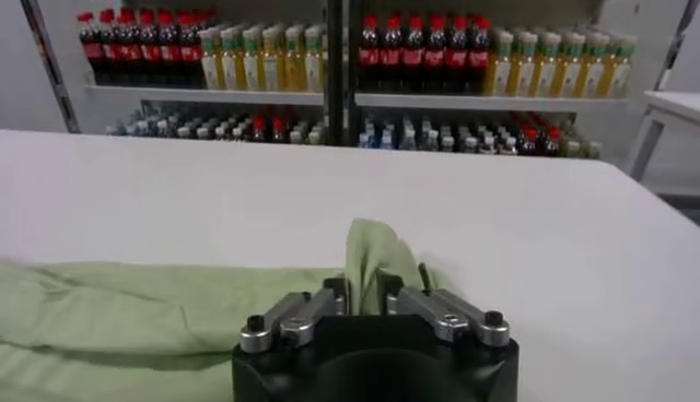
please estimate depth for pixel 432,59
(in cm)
117.0 centimetres
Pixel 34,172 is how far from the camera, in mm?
486 millimetres
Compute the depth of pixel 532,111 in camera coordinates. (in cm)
140.3 centimetres
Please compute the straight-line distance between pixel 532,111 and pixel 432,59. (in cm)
50.9 centimetres
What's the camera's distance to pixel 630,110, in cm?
114.8 centimetres
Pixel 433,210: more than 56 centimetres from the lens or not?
no
